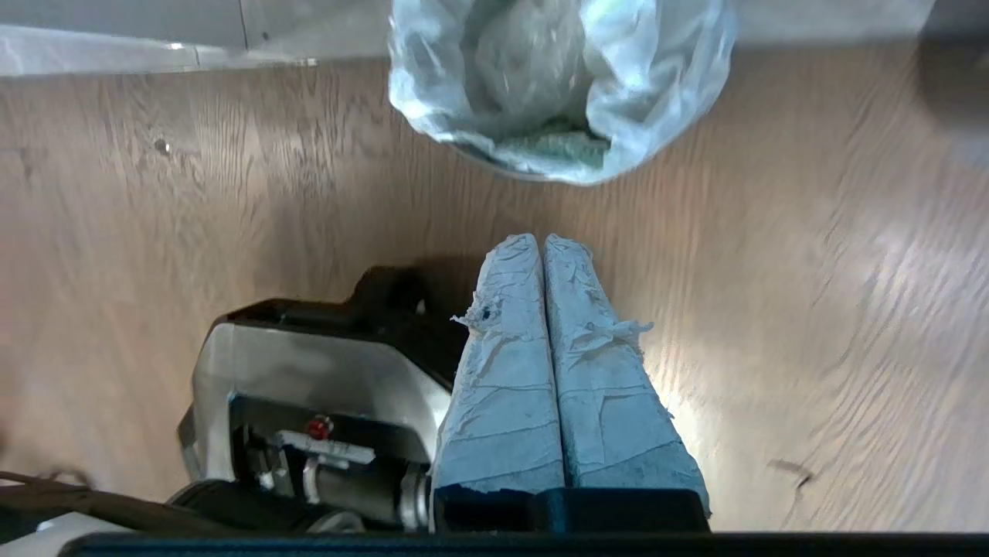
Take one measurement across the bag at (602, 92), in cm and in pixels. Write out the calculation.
Real size ~ 21.4 cm
Edges: (389, 92), (719, 92)
Size in the image = 719 - 389 = 330 px
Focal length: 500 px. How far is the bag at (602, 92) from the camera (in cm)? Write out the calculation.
Depth = focal length * real size / size in the image = 500 * 21.4 / 330 = 32.4 cm
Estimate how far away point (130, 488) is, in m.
1.297
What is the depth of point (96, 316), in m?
1.072
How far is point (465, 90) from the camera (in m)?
0.354
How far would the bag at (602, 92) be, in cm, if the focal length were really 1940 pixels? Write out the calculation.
Depth = focal length * real size / size in the image = 1940 * 21.4 / 330 = 125.8 cm
